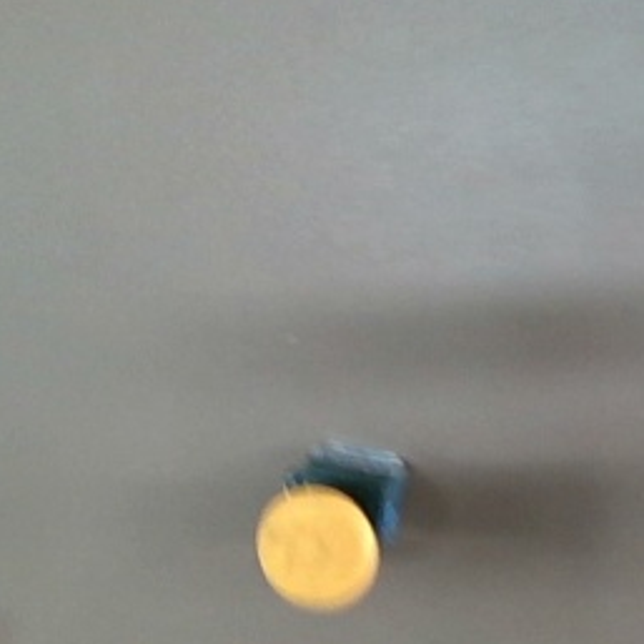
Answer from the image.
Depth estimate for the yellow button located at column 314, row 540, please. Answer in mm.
I'd estimate 307 mm.
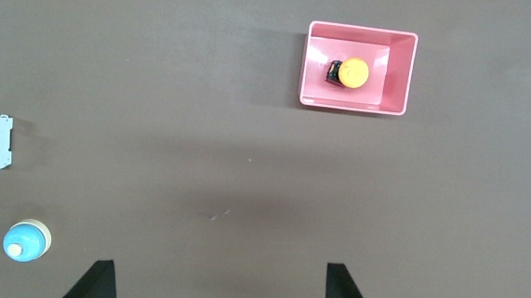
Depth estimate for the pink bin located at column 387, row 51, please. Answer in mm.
I'd estimate 537 mm.
